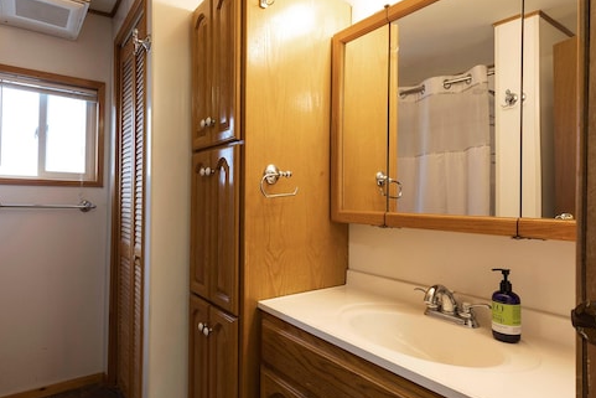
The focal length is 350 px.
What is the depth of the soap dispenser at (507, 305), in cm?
93.9
